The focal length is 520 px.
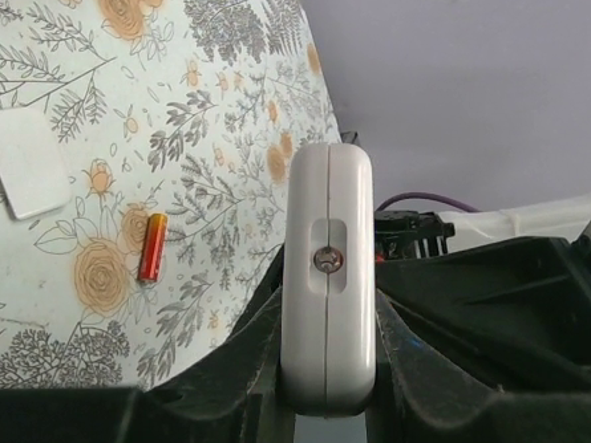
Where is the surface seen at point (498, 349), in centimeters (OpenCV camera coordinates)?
(7.5, 4.7, 18.5)

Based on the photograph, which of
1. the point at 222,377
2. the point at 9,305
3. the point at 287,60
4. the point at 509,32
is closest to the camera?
the point at 222,377

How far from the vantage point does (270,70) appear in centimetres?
53.8

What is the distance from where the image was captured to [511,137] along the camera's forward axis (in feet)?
2.35

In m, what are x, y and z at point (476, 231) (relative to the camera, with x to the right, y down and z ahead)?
(0.166, 0.009, 0.468)

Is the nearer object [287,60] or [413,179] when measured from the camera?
[287,60]

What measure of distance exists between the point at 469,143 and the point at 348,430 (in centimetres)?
42.9

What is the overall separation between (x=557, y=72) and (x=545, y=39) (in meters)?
0.05

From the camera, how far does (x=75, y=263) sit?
0.27 m

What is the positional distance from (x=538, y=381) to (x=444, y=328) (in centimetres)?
3.8

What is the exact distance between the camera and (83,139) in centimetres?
29.0

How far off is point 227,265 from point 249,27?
242mm

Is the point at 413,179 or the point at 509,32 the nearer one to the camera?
the point at 509,32

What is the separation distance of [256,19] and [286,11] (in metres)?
0.09

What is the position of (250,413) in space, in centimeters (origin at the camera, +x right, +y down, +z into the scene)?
(-0.6, 2.7, 7.3)

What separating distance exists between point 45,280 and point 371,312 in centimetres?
21.2

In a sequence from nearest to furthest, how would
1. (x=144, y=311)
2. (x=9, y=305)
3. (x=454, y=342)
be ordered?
(x=454, y=342) < (x=9, y=305) < (x=144, y=311)

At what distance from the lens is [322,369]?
3.39 inches

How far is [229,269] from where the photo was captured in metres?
0.41

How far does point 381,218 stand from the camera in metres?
0.50

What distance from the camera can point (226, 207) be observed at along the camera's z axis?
1.381ft

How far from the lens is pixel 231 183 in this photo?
43.4 centimetres

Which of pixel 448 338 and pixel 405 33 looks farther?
pixel 405 33
